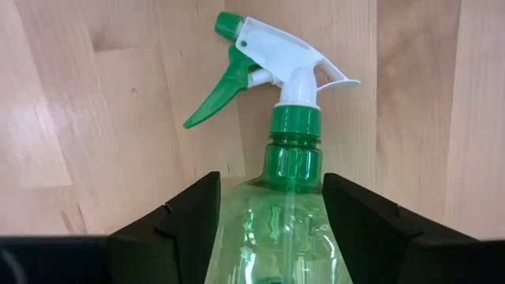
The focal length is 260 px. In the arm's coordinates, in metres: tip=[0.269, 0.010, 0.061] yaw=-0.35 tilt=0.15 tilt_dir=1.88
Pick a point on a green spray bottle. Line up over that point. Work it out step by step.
Green spray bottle: at (287, 181)
Where the gripper would land: (275, 173)
Gap right in the picture ≈ 0.005 m
Gap up in the picture ≈ -0.003 m
Picture right, in the arm's axes = (cos(yaw), sin(yaw)) = (cos(-0.35), sin(-0.35)) = (0.939, -0.343)
Picture up, in the arm's axes = (-sin(yaw), cos(yaw)) = (0.343, 0.939)
Move = gap right * picture right + gap up * picture up = 0.005 * (0.939, -0.343) + (-0.003) * (0.343, 0.939) = (0.004, -0.005) m
Target = tip + move = (0.269, 0.010) + (0.004, -0.005) = (0.273, 0.005) m
Length of the move = sqrt(0.004^2 + (-0.005)^2) = 0.006 m
Already lined up (within 0.02 m)? 0.006 < 0.02, so yes
